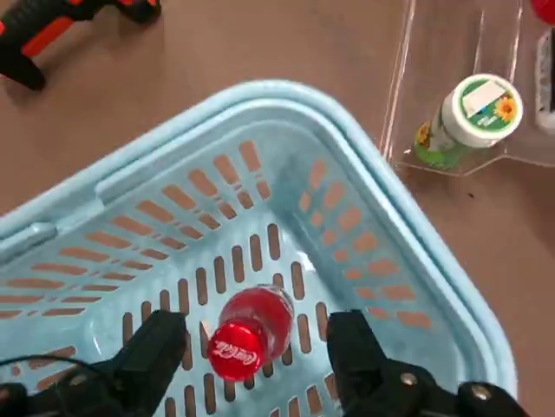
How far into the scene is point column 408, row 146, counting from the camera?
14.5 inches
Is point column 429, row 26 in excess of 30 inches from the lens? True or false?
false
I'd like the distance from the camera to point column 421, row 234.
6.7 inches
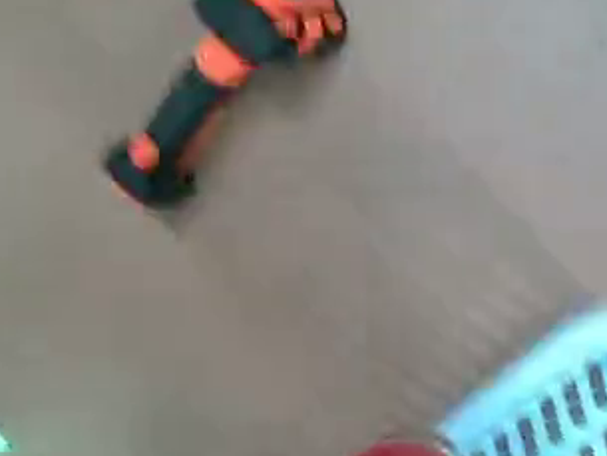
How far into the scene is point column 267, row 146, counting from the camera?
23.5 inches
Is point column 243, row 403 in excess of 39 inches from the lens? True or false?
false
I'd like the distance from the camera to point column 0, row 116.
26.1 inches
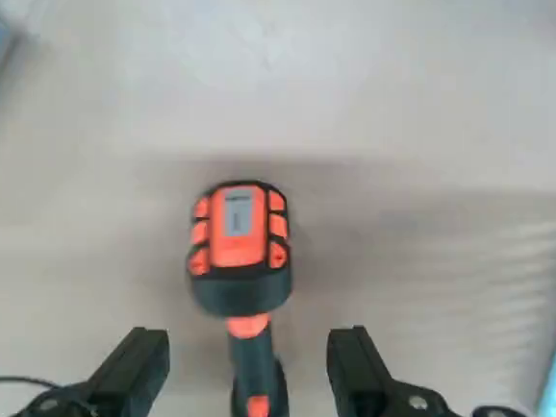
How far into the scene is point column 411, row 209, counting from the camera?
12.3 inches
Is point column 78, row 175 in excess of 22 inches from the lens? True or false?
false
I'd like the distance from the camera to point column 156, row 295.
12.8 inches
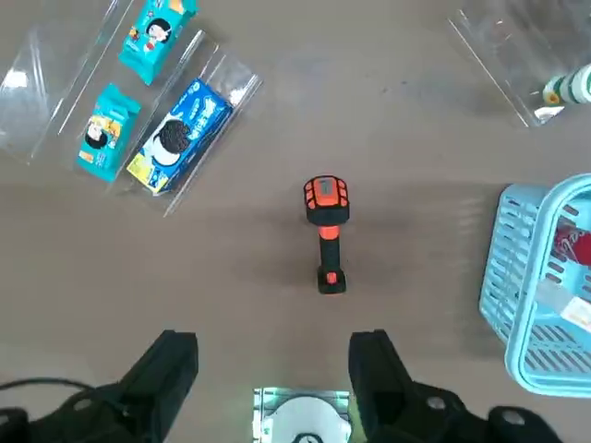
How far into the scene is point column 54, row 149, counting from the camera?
24.5 inches
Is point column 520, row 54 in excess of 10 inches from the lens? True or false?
true
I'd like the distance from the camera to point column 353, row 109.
23.5 inches
